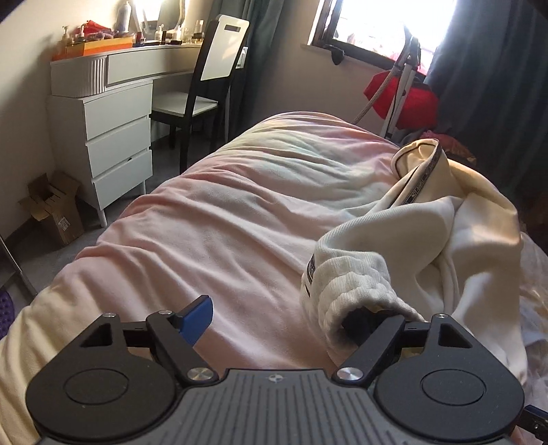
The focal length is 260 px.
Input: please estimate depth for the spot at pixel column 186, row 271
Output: 22.5 cm
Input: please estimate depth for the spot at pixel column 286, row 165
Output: 40.3 cm
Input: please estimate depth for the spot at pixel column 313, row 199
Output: 36.7 cm
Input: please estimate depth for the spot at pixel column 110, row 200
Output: 95.1 cm
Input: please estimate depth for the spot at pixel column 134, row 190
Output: 117.8 cm
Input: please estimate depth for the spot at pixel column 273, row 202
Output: 32.1 cm
